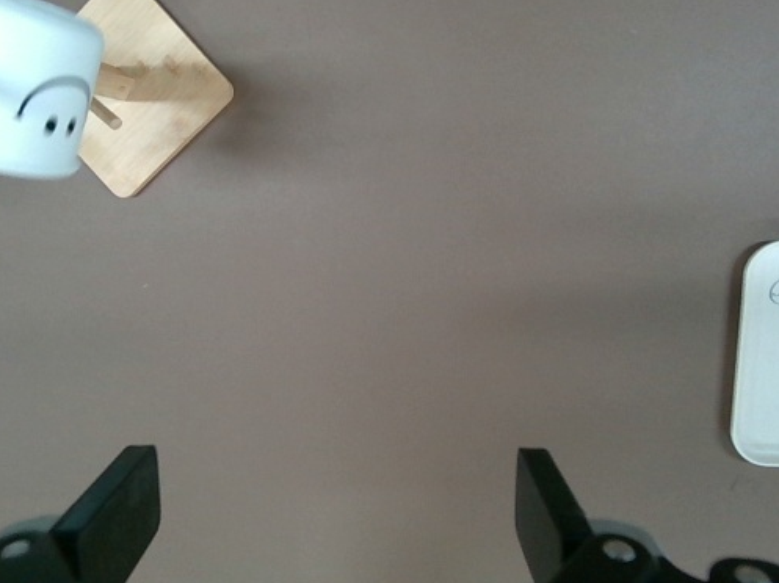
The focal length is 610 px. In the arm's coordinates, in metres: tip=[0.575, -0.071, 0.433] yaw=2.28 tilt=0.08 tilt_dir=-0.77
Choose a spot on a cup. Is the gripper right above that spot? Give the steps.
Cup: at (14, 57)
Where the gripper would land: (404, 271)
Error right in the image ~ -0.187 m
Error up in the image ~ 0.152 m
Image right, in the arm's axes = (cos(yaw), sin(yaw)) = (cos(2.28), sin(2.28)) = (-0.651, 0.759)
Image up, in the arm's axes = (-sin(yaw), cos(yaw)) = (-0.759, -0.651)
Move = error right * image right + error up * image up = -0.187 * (-0.651, 0.759) + 0.152 * (-0.759, -0.651) = (0.006, -0.241) m
New position = tip + move = (0.575, -0.071) + (0.006, -0.241) = (0.581, -0.312) m
Length of the move = sqrt(0.006**2 + (-0.241)**2) = 0.241 m
Lined up (within 0.02 m)? 0.241 >= 0.02, so no
